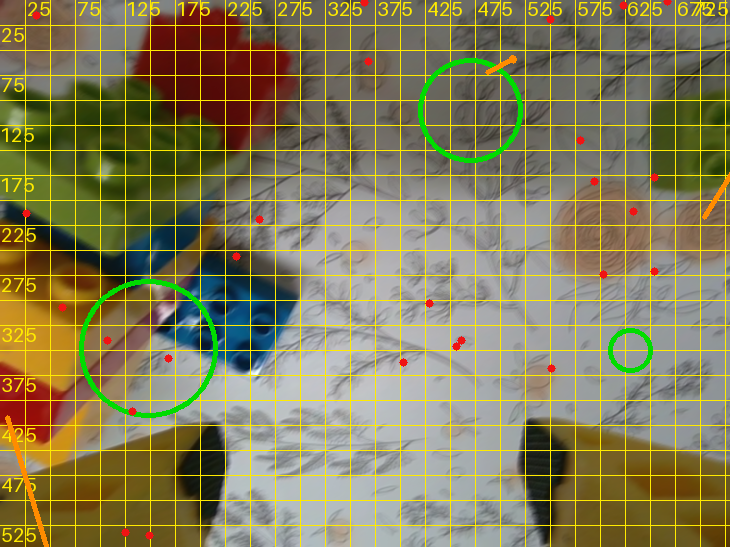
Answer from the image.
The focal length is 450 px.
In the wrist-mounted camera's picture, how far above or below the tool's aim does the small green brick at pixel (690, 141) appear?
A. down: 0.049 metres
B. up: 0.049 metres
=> B. up: 0.049 metres
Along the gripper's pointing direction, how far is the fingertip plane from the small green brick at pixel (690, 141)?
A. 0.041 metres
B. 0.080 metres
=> B. 0.080 metres
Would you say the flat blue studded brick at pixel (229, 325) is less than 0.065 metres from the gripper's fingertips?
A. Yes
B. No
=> B. No
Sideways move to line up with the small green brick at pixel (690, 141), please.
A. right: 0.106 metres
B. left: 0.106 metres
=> A. right: 0.106 metres
